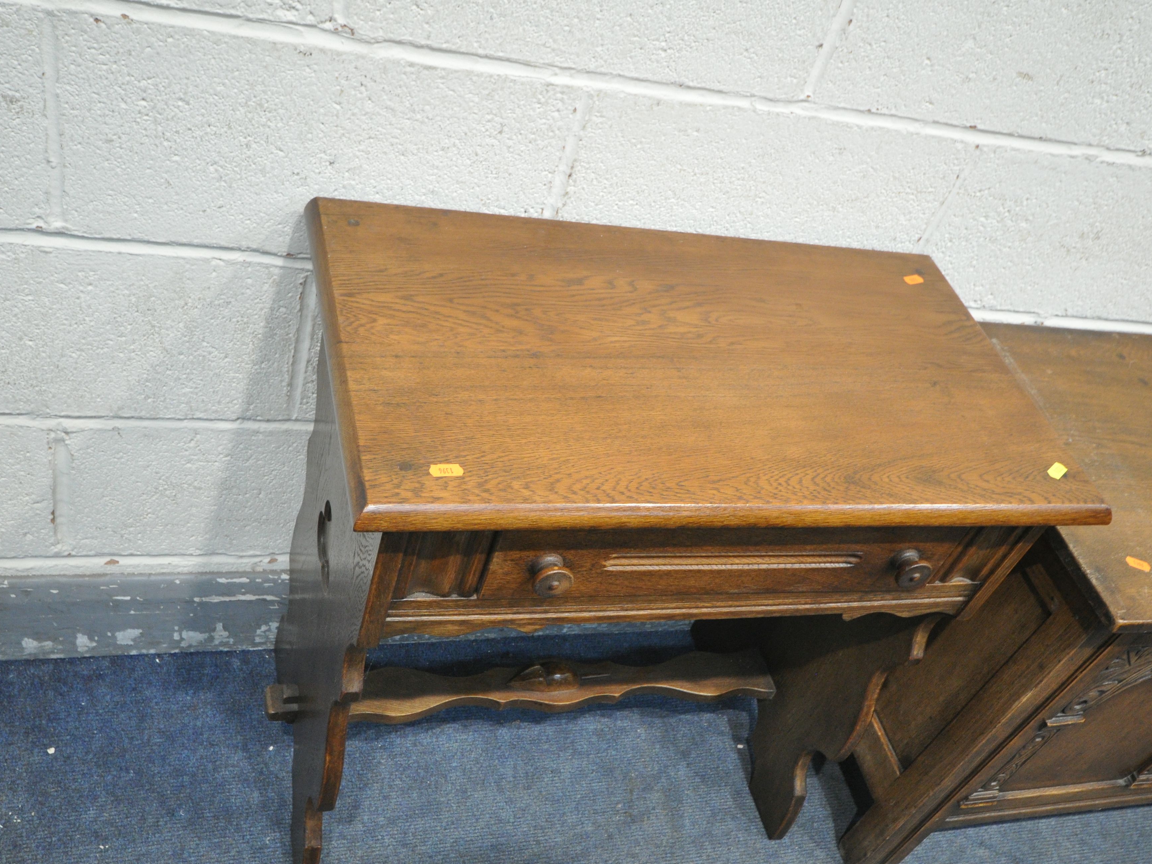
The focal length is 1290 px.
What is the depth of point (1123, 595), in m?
1.113
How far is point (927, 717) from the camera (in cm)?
134.3
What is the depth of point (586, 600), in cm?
101.4
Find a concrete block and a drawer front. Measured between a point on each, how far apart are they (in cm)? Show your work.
Concrete block: pixel (283, 136), depth ~ 109.0 cm
Drawer front: pixel (714, 562), depth ~ 101.2 cm
Gap in the image plane ~ 50.4 cm
Depth gap = 109.0 - 101.2 = 7.8 cm
Distance = sqrt(gap in the image plane**2 + depth gap**2) = sqrt(50.4**2 + 7.8**2) = 51.0 cm
